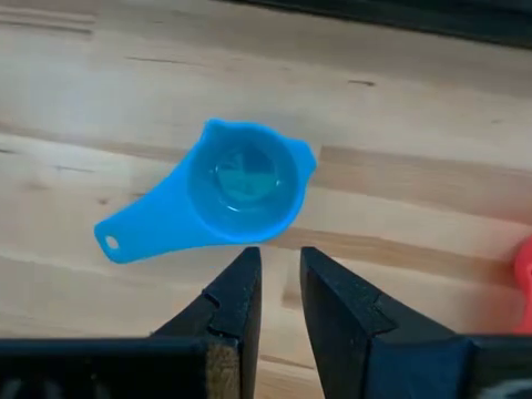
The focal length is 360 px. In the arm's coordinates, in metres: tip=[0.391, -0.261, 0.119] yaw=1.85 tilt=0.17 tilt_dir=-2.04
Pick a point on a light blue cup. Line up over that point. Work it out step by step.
Light blue cup: at (226, 200)
Spot straight below the gripper: (289, 194)
Gap right in the picture: about -0.036 m
Gap up in the picture: about -0.007 m
Picture right, in the arm's axes = (cos(yaw), sin(yaw)) = (cos(1.85), sin(1.85)) = (-0.276, 0.961)
Picture up, in the arm's axes = (-sin(yaw), cos(yaw)) = (-0.961, -0.276)
Move = gap right * picture right + gap up * picture up = -0.036 * (-0.276, 0.961) + (-0.007) * (-0.961, -0.276) = (0.017, -0.033) m
Goal = tip + move = (0.391, -0.261) + (0.017, -0.033) = (0.408, -0.294) m
Length of the move = sqrt(0.017^2 + (-0.033)^2) = 0.037 m
Lined up already (within 0.02 m)? 0.037 >= 0.02, so no
